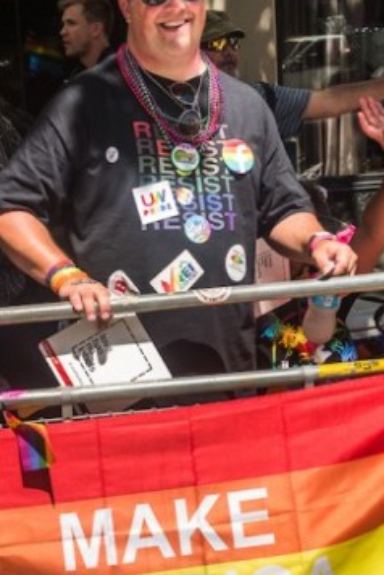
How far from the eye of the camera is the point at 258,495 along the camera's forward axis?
3470 millimetres

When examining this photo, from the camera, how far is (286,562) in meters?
3.49

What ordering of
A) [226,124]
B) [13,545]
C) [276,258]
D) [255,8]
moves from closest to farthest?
[13,545] → [226,124] → [276,258] → [255,8]

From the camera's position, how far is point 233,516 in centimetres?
346

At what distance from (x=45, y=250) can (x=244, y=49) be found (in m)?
6.47

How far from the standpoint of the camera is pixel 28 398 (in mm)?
3397

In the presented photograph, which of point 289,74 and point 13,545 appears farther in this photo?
point 289,74

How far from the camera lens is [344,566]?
11.6 feet

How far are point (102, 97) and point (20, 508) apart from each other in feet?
4.02

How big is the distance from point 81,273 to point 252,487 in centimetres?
71

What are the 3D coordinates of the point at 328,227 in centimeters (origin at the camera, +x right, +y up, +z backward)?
(56, 25, -576)

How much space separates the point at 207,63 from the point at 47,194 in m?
0.63

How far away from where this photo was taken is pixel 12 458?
11.0 feet

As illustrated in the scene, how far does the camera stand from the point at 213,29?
253 inches

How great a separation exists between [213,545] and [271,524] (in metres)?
0.16

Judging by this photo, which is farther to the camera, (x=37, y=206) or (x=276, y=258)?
(x=276, y=258)

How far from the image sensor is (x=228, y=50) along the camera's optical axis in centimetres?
653

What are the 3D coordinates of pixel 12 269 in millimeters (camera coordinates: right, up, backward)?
(-576, 57, -4429)

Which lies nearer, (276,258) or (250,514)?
(250,514)

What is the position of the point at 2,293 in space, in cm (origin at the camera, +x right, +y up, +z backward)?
(-61, -2, -444)

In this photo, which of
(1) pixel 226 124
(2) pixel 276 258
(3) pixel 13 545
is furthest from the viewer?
(2) pixel 276 258

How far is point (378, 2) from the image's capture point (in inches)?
414

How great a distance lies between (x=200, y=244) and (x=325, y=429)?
65cm
